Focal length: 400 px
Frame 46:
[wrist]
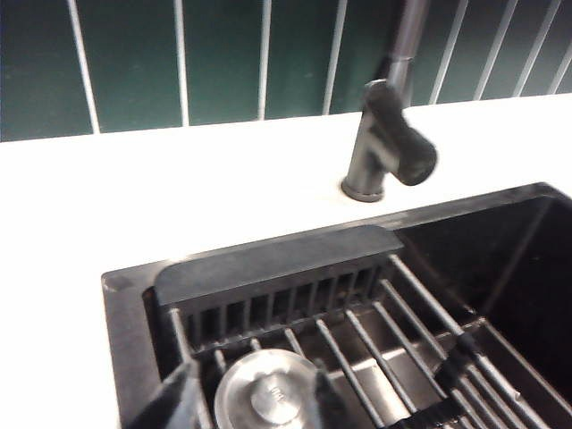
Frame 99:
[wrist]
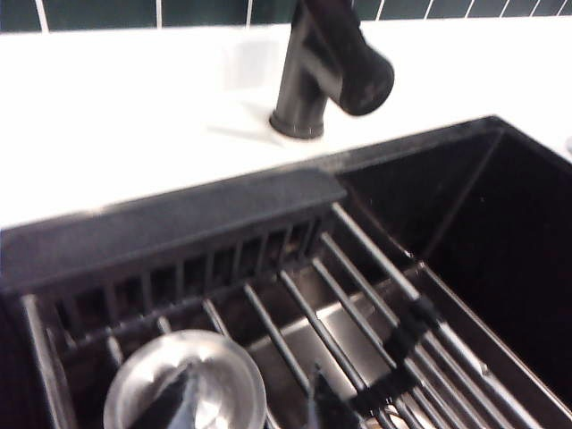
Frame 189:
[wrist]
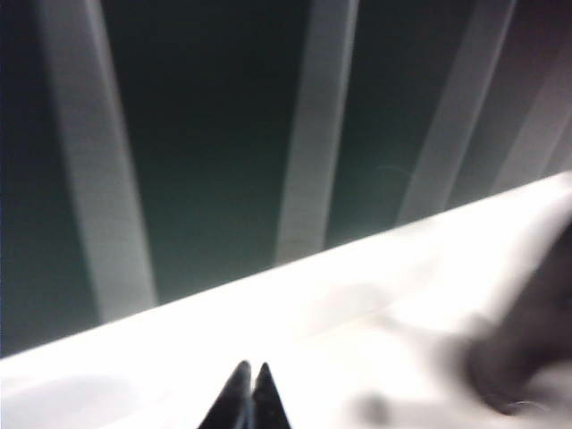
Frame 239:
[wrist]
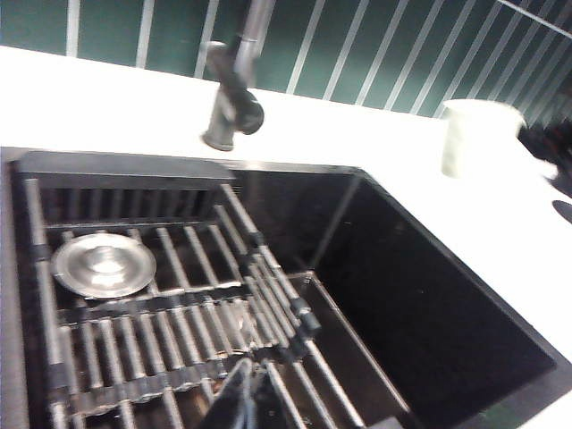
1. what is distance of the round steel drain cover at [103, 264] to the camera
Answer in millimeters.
378
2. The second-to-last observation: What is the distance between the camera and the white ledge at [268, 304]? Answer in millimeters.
202
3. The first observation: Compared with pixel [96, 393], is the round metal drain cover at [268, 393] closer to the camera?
No.
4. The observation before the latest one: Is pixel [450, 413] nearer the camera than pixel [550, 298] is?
No.
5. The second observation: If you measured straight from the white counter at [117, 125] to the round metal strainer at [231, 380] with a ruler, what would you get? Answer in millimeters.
200
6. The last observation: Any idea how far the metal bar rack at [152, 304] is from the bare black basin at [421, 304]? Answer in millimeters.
343
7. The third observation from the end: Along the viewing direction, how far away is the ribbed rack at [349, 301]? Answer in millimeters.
308
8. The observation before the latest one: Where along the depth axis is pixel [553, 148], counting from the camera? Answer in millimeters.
289
